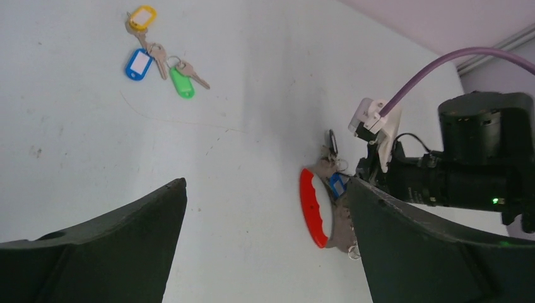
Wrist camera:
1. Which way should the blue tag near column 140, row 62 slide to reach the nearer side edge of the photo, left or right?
left
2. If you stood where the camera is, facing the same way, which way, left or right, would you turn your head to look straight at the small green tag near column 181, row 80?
left
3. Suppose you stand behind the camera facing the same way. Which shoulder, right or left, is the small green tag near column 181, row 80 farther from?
right
